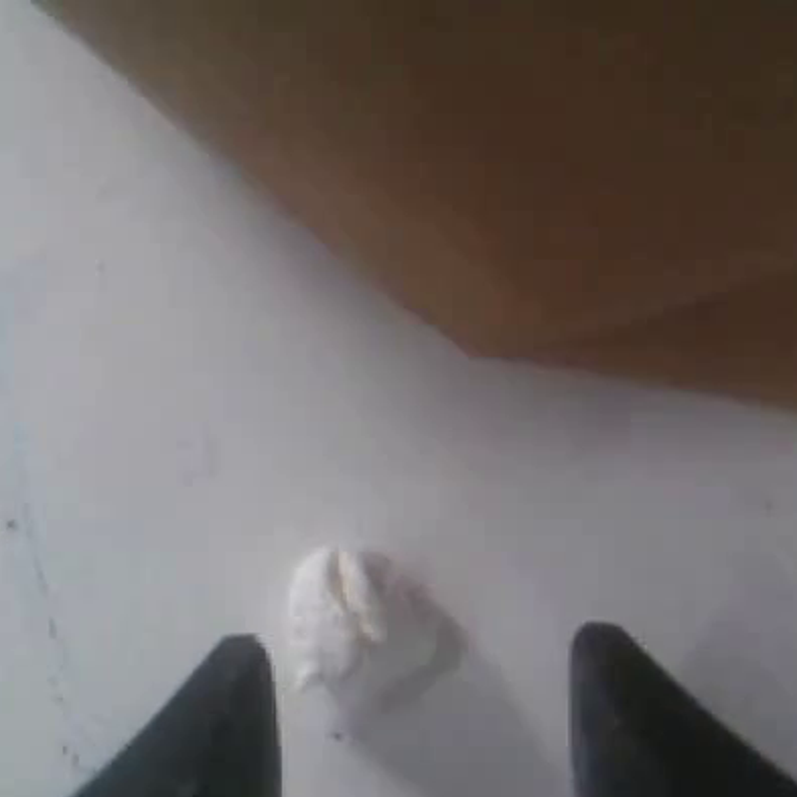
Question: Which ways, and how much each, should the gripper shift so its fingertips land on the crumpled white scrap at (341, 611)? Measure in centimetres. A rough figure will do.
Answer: left 2 centimetres; up 0 centimetres; forward 3 centimetres

